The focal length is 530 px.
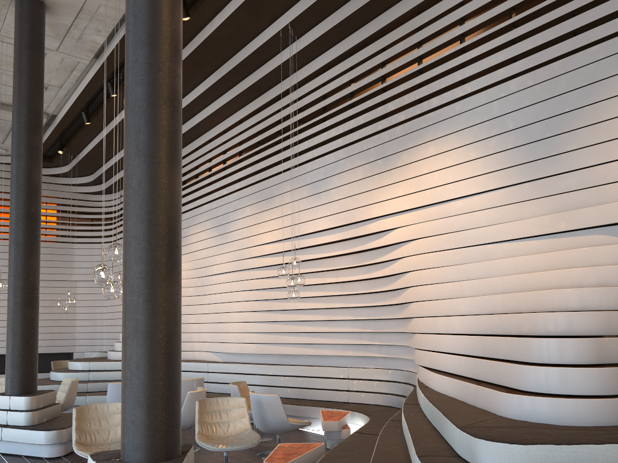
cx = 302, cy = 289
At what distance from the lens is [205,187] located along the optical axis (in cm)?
1060

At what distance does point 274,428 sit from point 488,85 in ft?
14.4

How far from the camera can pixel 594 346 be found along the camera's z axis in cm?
348

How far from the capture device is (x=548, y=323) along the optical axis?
3886 millimetres

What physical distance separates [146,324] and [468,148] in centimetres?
392

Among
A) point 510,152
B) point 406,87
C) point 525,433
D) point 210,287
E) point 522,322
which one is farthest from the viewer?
point 210,287

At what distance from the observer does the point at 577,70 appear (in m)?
4.70

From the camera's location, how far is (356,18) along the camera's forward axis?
6.72 meters

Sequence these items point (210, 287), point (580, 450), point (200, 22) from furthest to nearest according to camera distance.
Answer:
point (210, 287) > point (200, 22) > point (580, 450)

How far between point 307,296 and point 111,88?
529 cm

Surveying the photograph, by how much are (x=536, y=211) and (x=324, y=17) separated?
3979 millimetres

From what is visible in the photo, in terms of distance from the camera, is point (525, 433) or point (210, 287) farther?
point (210, 287)

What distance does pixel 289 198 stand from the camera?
812 cm

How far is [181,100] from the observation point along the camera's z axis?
3.60 m

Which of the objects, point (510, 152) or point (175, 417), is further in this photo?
point (510, 152)

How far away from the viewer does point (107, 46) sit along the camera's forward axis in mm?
8618

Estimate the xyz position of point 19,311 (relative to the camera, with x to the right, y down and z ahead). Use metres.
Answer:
(-3.64, 0.29, 6.82)

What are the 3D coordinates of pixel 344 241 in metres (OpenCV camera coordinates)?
(0.58, -0.65, 7.28)

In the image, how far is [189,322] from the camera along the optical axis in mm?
10463

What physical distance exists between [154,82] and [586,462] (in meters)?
3.36

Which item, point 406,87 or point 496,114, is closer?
point 496,114

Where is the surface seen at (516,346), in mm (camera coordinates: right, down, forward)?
(1553, 416, 3859)

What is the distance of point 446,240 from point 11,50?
7.82m
